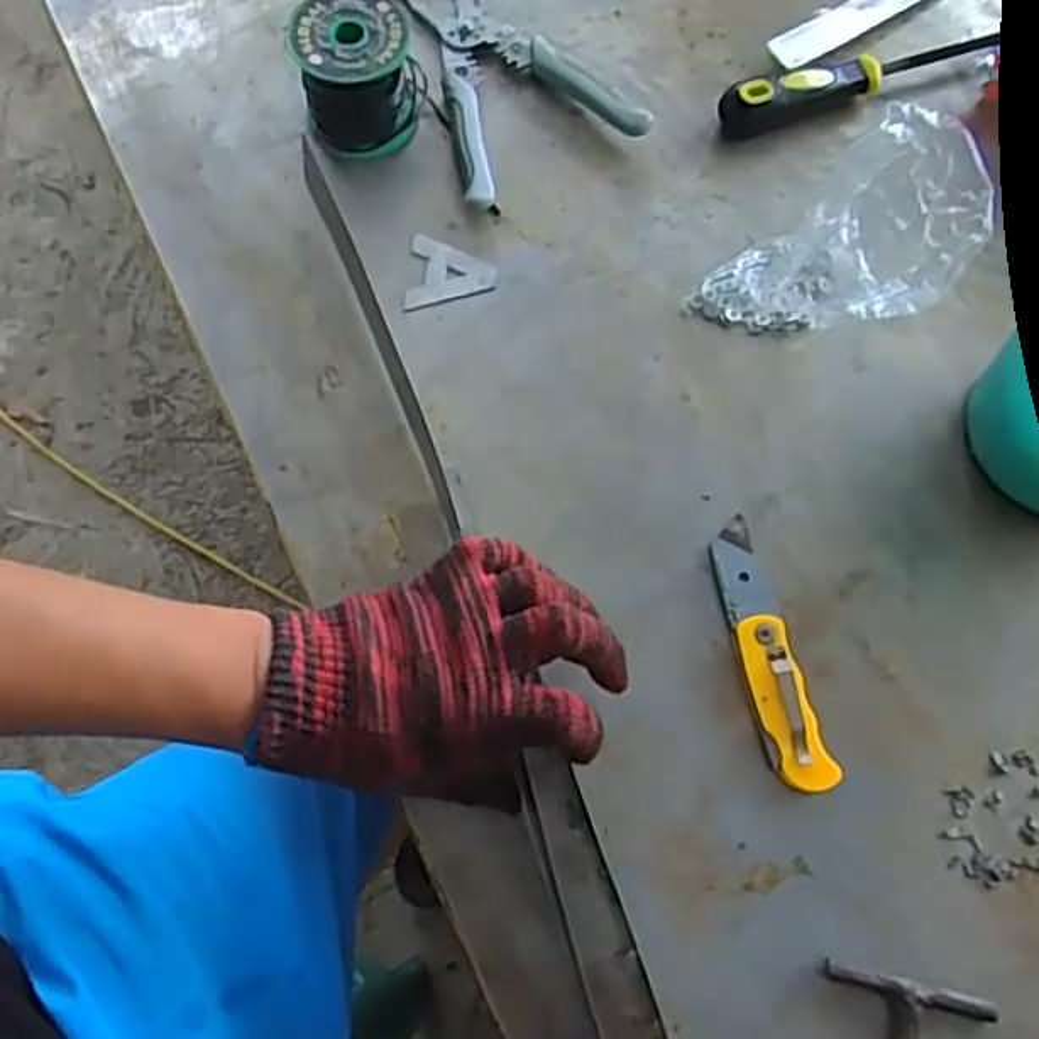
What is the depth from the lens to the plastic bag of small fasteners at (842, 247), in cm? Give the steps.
Edge pixels: (726, 327), (955, 115)
Actual size parallel to the image plane ≈ 16.6 cm
Size in pixels = √((955 − 726)² + (327 − 115)²) = 312 px
Focal length ≈ 940 px
Depth = focal length × actual size ÷ size in pixels = 940 × 16.6 ÷ 312 = 50.0 cm
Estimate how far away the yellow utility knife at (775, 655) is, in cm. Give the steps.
Edge pixels: (717, 533), (818, 794)
Actual size parallel to the image plane ≈ 14.4 cm
Size in pixels = √((818 − 717)² + (794 − 533)²) = 280 px
Depth = focal length × actual size ÷ size in pixels = 940 × 14.4 ÷ 280 = 48.3 cm
